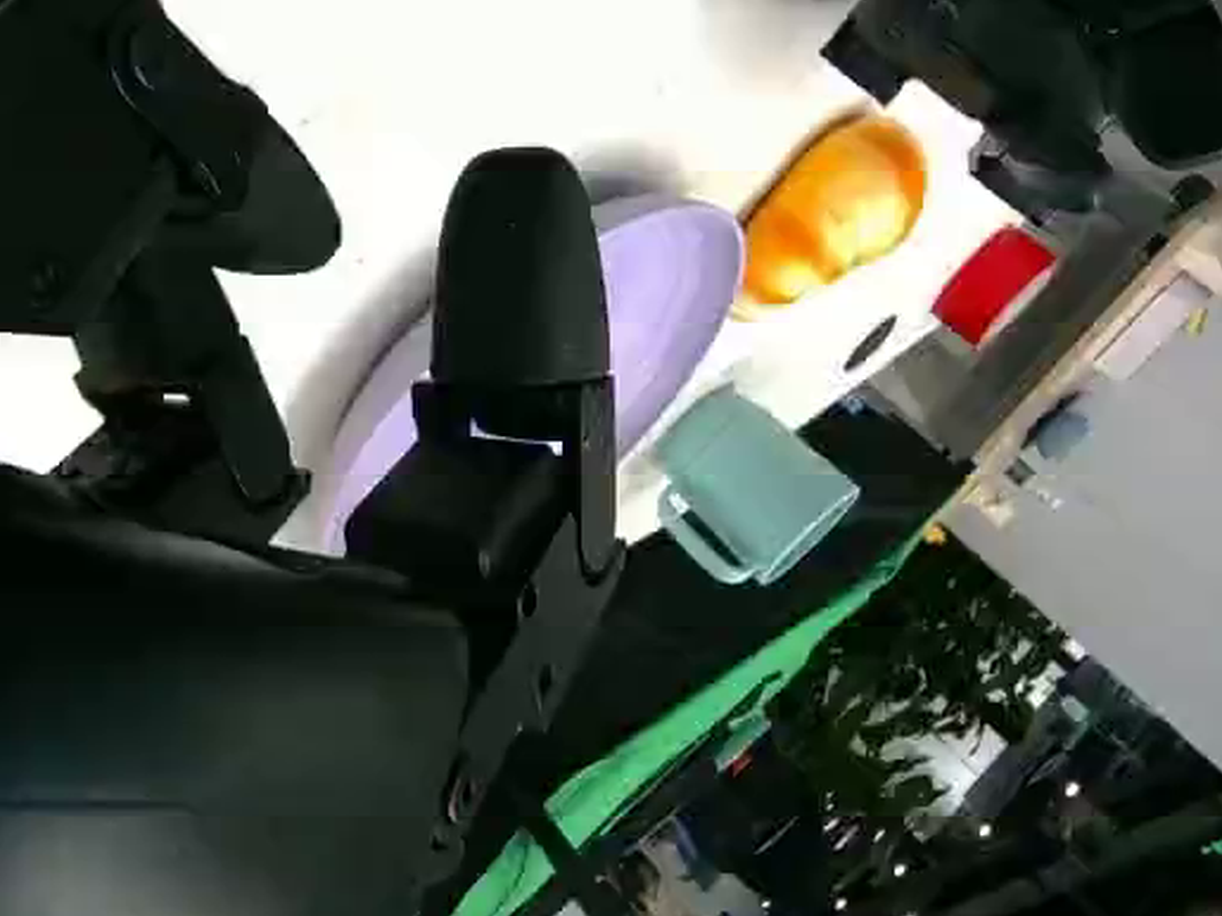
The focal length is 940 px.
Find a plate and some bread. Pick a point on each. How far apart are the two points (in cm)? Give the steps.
Plate: pixel (667, 293), depth ≈ 38.0 cm
Bread: pixel (834, 202), depth ≈ 37.9 cm
Gap across the image ≈ 7.8 cm
Depth gap = 38.0 - 37.9 = 0.1 cm
Distance = √(gap across the image² + depth gap²) = √(7.8² + 0.1²) = 7.8 cm
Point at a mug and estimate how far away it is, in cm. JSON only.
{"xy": [753, 490], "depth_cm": 51.8}
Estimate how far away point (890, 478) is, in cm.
114.2
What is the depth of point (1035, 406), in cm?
189.6
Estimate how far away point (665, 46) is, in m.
0.277
